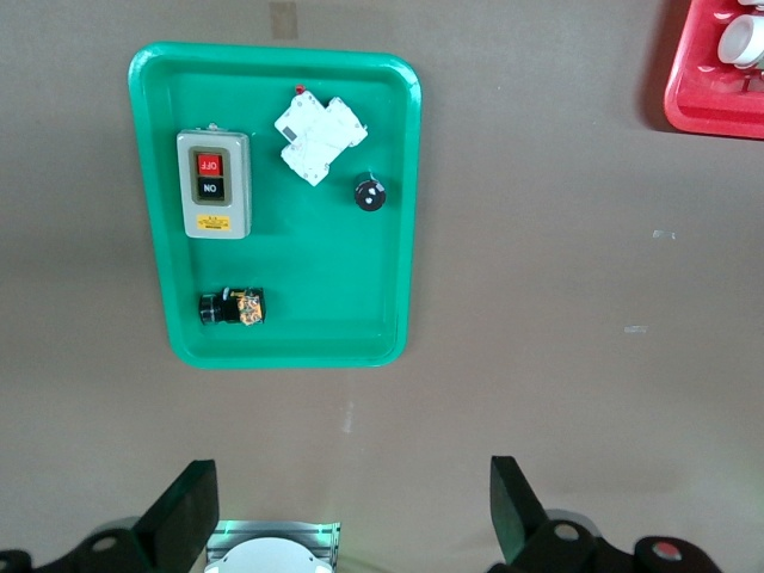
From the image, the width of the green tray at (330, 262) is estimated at 26.3 cm.
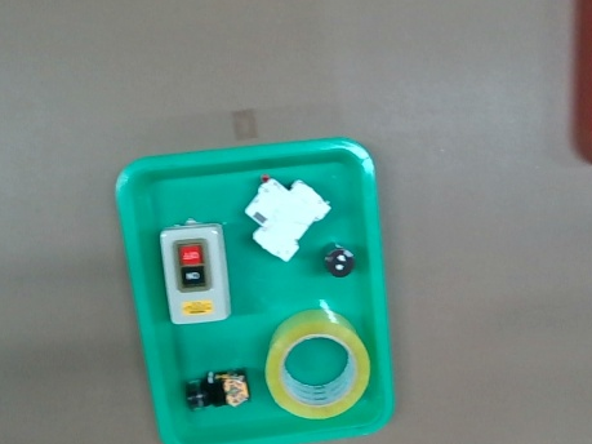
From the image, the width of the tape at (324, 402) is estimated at 11.0 cm.
